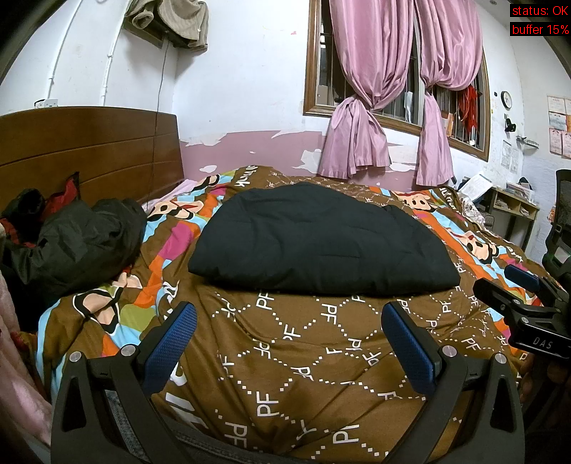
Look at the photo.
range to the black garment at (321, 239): 34.1 cm
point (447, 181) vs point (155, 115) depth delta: 46.8 cm
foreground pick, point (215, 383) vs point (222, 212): point (215, 383)
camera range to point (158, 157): 100.1 cm
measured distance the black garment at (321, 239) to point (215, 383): 26.0 cm
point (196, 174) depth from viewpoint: 139.5 cm
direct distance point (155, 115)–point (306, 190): 105.6 cm
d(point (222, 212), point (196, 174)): 119.8 cm
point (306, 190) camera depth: 44.6 cm
